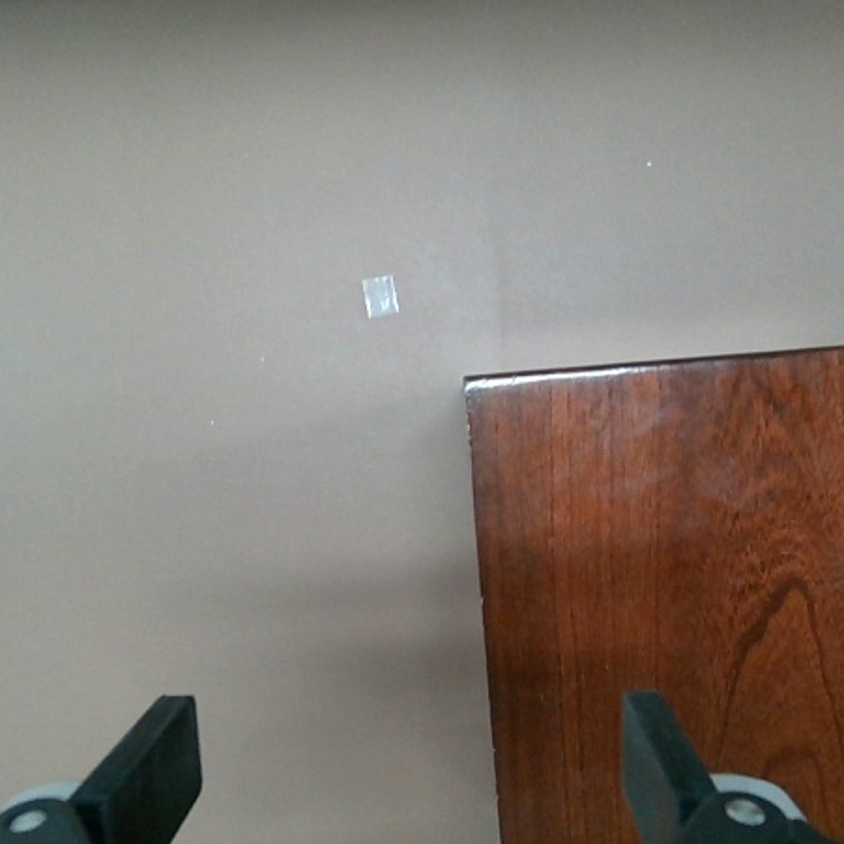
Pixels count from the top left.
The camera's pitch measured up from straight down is 3°.
